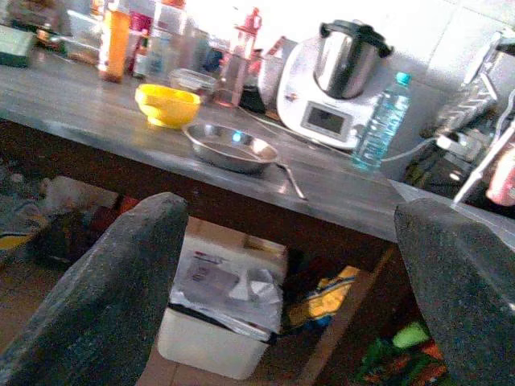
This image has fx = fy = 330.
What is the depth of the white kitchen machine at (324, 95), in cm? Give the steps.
Real size ≈ 30.6 cm
Endpoints: (303, 134), (365, 24)
Apparent size = √((365 − 303)² + (134 − 24)²) = 126 px
Depth = focal length × real size ÷ apparent size = 330 × 30.6 ÷ 126 = 80.1 cm
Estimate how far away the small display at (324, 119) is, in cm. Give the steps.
Real size ≈ 9.0 cm
Endpoints: (310, 114), (342, 126)
Apparent size = √((342 − 310)² + (126 − 114)²) = 34 px
Depth = focal length × real size ÷ apparent size = 330 × 9.0 ÷ 34 = 87.4 cm
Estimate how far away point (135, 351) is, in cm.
6.8
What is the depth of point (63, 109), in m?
0.506
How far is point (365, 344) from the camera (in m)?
0.614
